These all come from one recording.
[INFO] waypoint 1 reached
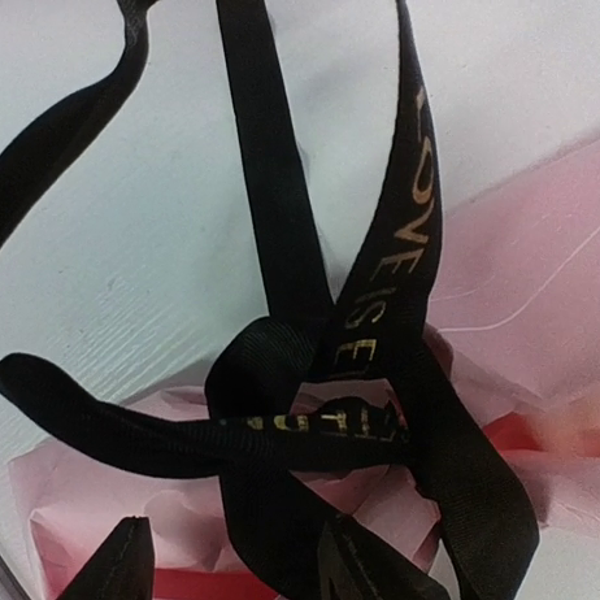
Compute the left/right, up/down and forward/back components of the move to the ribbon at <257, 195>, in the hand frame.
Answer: Move 8 millimeters to the right, 50 millimeters up and 126 millimeters forward.
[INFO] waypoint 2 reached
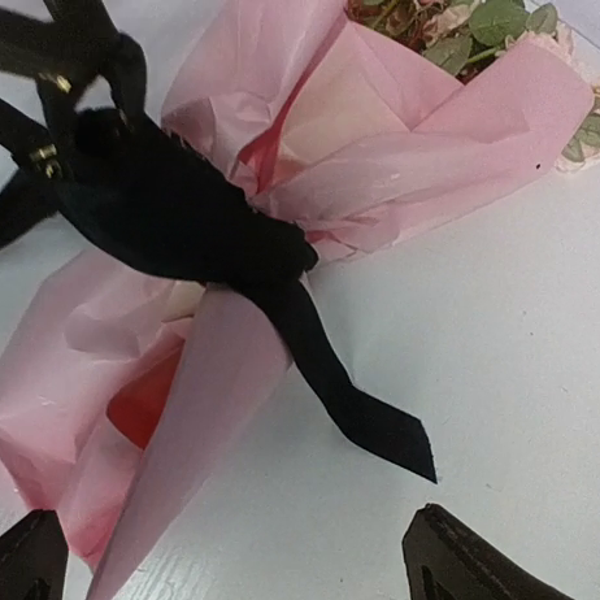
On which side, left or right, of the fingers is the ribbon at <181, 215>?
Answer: Left, as far as I can tell.
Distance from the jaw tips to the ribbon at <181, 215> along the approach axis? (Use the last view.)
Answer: Looks like 80 millimeters.
